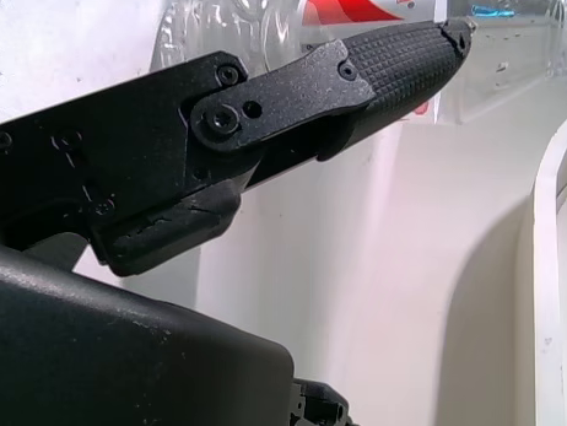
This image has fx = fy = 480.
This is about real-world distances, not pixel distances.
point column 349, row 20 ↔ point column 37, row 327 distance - 17.5 cm.
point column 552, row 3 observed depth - 19.2 cm.
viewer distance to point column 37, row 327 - 5.2 cm.
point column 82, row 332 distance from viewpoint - 5.6 cm.
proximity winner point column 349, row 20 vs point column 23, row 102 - Point column 23, row 102.
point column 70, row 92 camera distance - 15.0 cm.
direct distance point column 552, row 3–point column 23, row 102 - 19.4 cm.
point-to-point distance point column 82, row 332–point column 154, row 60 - 15.8 cm.
